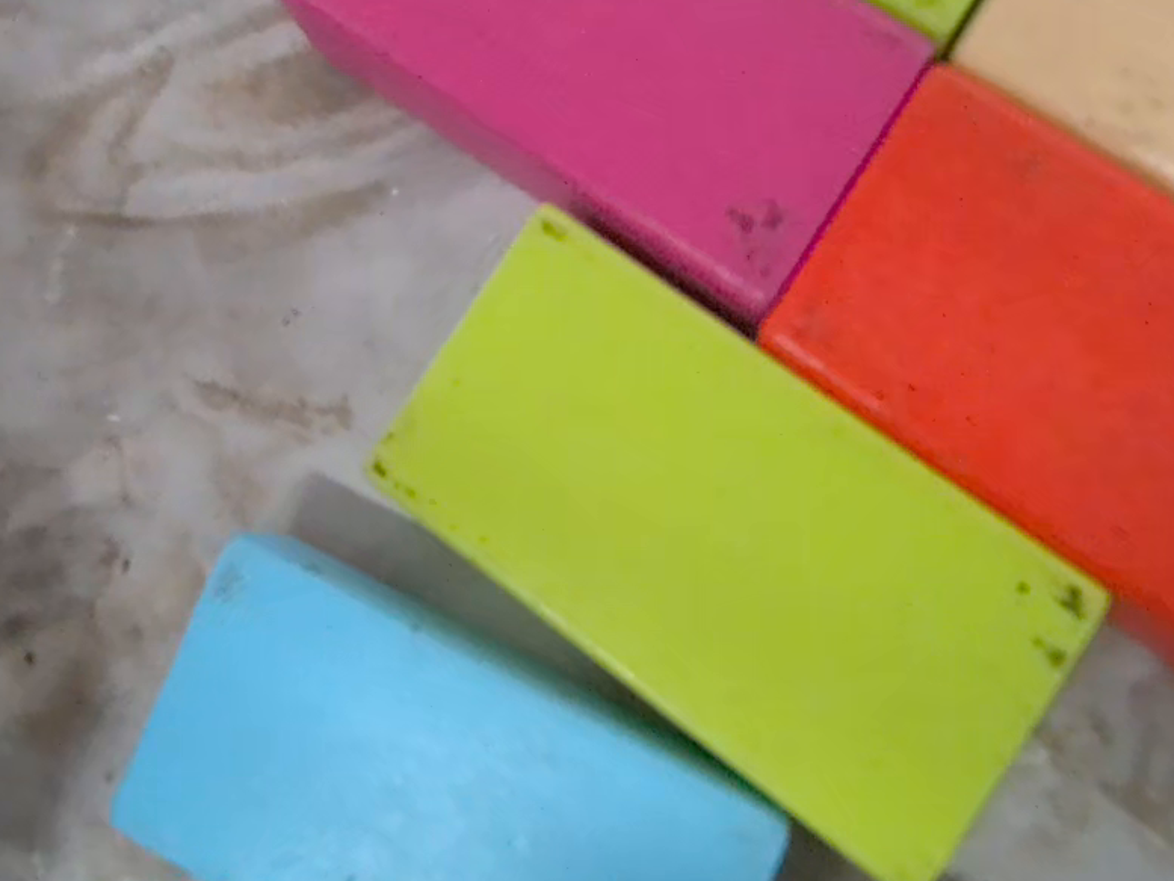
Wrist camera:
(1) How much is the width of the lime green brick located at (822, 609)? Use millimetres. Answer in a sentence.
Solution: The width of the lime green brick located at (822, 609) is 29 mm.
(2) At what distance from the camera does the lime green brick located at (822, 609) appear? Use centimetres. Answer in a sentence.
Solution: The distance from the camera to the lime green brick located at (822, 609) is 8.7 cm.
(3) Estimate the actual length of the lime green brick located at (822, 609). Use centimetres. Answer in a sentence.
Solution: Along its longest axis, the lime green brick located at (822, 609) measures 6.0 cm.
